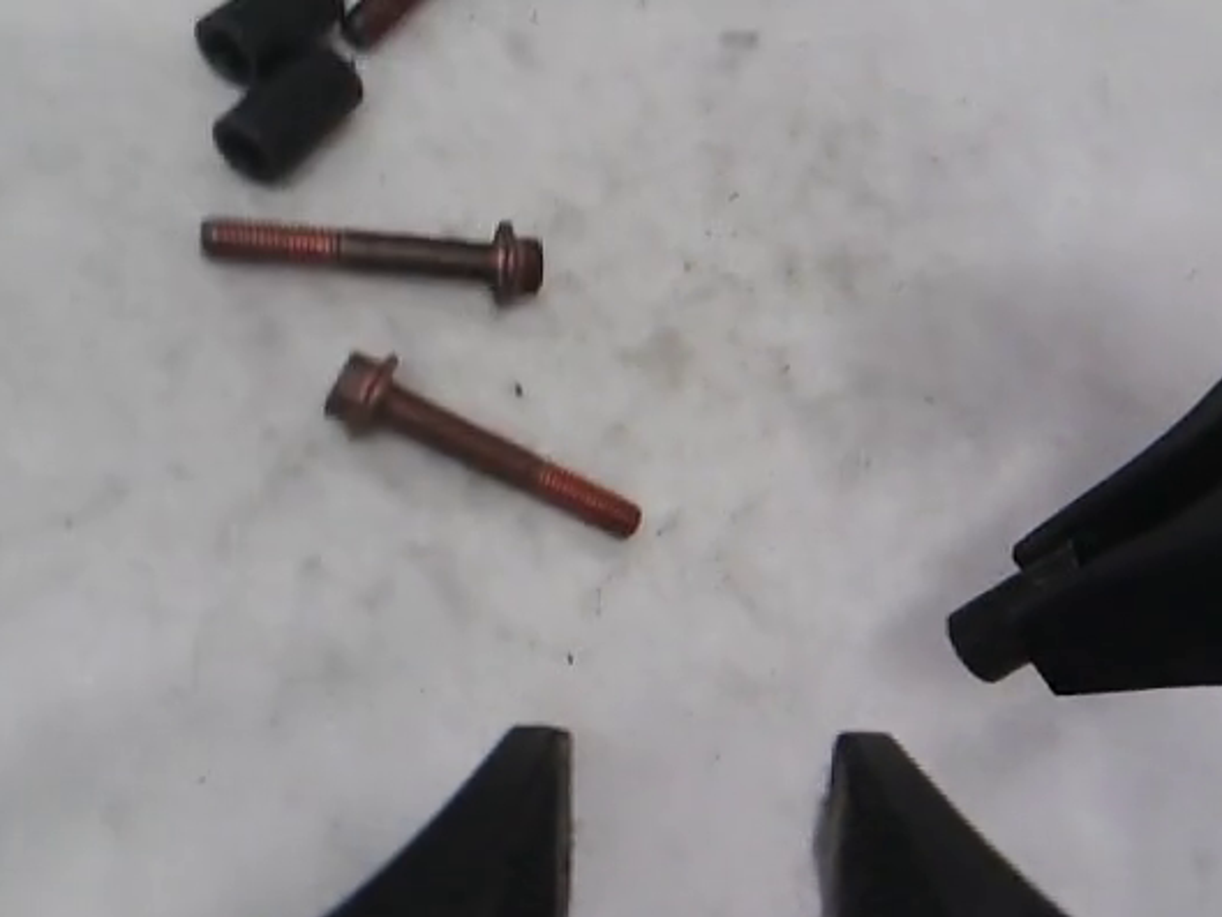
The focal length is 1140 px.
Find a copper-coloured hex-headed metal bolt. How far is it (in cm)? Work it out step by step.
Location: (507, 264)
Edge pixels: (210, 258), (541, 263)
Size in the image = √((541 - 210)² + (263 - 258)²) = 331 px
True size ≈ 7.3 cm
Distance from the camera = focal length × true size / size in the image = 1140 × 7.3 / 331 = 25.1 cm
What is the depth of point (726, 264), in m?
0.315
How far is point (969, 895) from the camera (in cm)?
8.4
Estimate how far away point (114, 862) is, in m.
0.201
